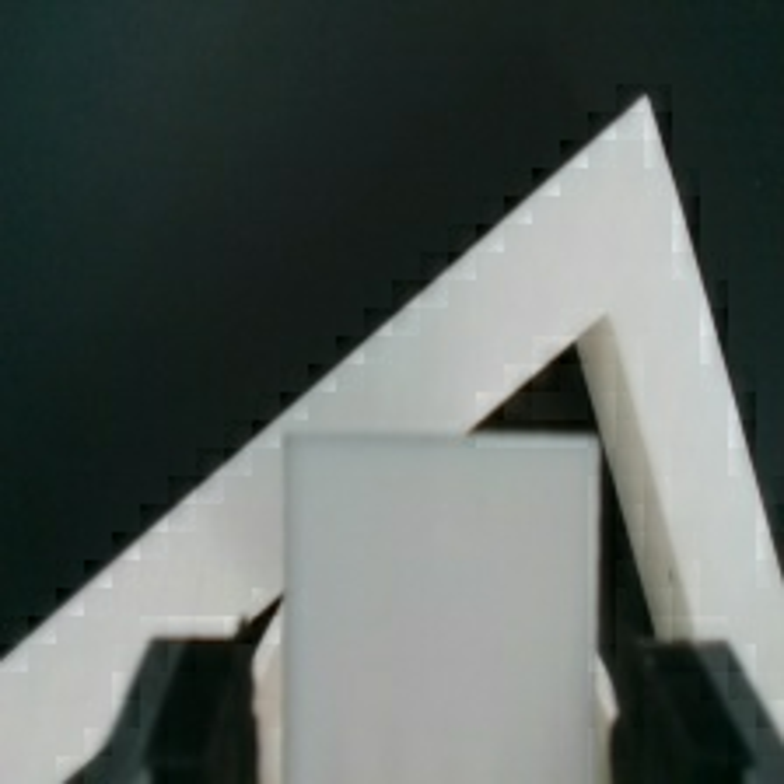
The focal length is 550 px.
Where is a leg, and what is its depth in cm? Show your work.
Location: (439, 579)
Opposite edges: (285, 609), (596, 609)
Span in the image = 596 - 285 = 311 px
Real span ≈ 3.6 cm
Distance from the camera = focal length * real span / span in the image = 550 * 3.6 / 311 = 6.4 cm
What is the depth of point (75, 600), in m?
0.13
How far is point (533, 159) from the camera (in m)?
0.15
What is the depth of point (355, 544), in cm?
6.4
